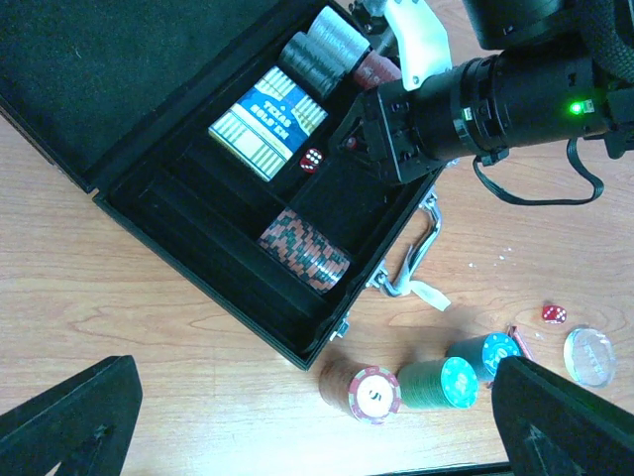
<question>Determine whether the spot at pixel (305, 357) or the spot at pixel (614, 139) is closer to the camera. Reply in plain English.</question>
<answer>Closer: the spot at pixel (614, 139)</answer>
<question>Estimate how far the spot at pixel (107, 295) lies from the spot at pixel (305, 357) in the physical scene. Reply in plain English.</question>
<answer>About 16.0 cm.</answer>
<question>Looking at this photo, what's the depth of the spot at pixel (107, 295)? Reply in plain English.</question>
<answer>29.6 cm or so.</answer>
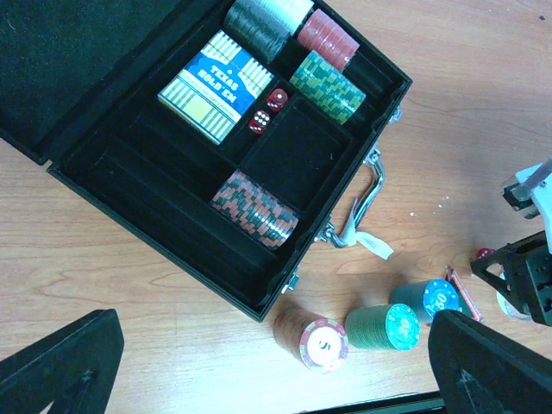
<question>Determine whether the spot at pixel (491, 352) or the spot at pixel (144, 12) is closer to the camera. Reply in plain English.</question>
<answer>Closer: the spot at pixel (491, 352)</answer>
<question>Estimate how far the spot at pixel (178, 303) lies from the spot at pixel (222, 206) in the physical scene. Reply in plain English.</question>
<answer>About 9.4 cm.</answer>
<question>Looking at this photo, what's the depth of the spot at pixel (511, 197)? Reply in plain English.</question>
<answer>31.3 cm or so.</answer>
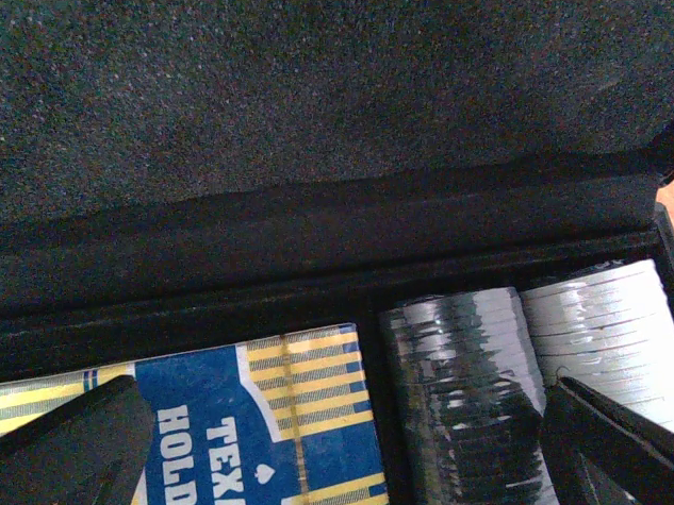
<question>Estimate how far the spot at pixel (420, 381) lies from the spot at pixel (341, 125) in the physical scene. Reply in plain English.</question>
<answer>About 6.5 cm.</answer>
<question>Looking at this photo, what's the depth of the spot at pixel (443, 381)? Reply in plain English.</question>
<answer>10.1 cm or so.</answer>
